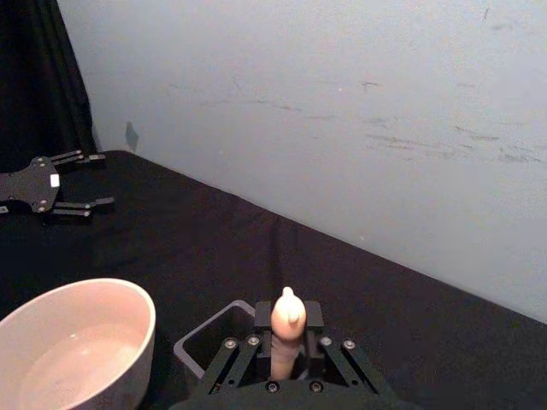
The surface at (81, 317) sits 0.32m from the camera.
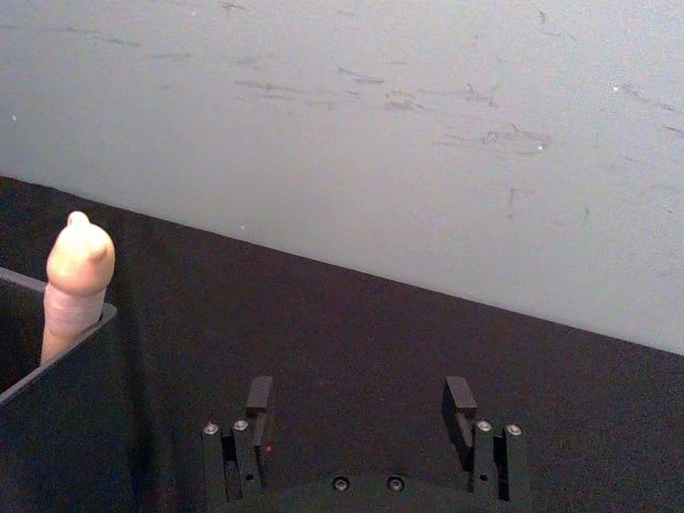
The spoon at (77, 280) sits 0.12m from the camera.
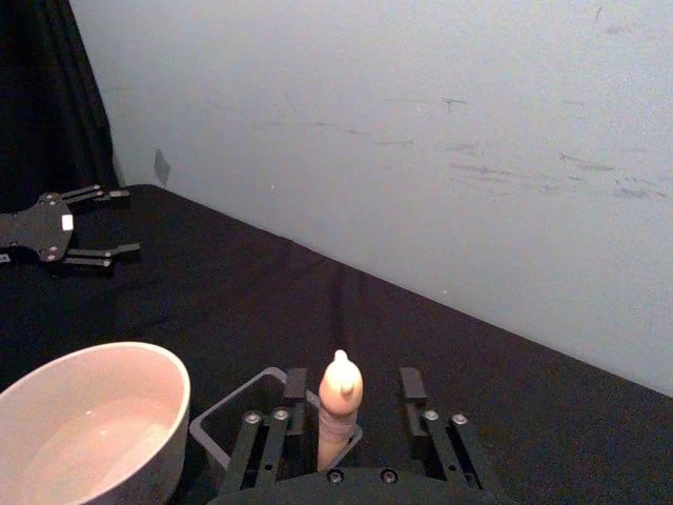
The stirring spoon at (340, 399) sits 0.16m from the camera.
